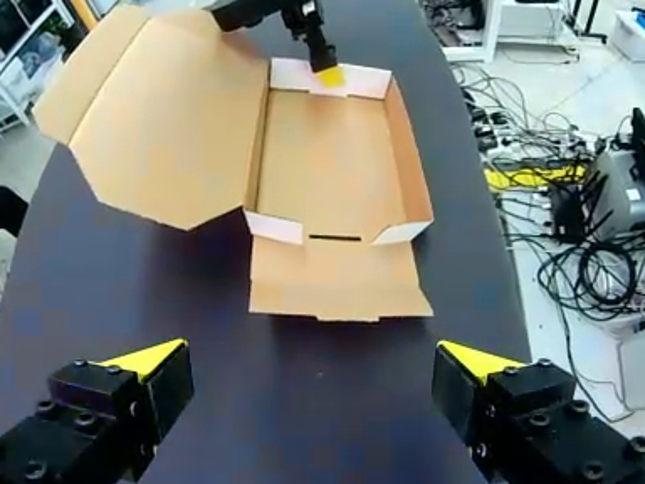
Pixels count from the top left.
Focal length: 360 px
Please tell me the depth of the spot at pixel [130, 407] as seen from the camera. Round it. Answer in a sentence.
Its depth is about 7 centimetres.
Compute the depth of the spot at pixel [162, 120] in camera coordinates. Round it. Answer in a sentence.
The camera is 24 centimetres from the spot at pixel [162, 120].
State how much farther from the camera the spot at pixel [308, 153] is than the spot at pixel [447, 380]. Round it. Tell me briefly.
Around 24 centimetres deeper.
